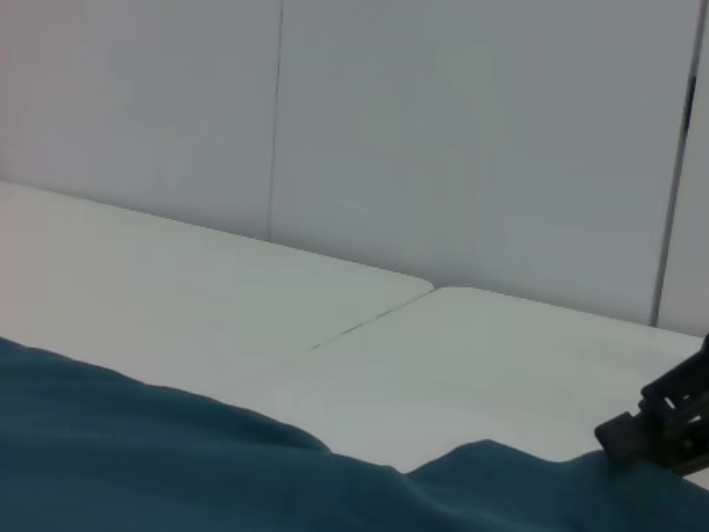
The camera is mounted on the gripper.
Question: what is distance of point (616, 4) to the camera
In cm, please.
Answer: 80.4cm

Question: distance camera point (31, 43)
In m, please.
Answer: 1.107m

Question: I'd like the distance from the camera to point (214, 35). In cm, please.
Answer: 99.5cm

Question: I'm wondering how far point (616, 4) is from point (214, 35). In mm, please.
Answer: 400mm

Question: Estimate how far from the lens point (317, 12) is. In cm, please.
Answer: 93.5cm

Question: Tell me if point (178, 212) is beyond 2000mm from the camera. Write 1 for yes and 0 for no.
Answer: 0

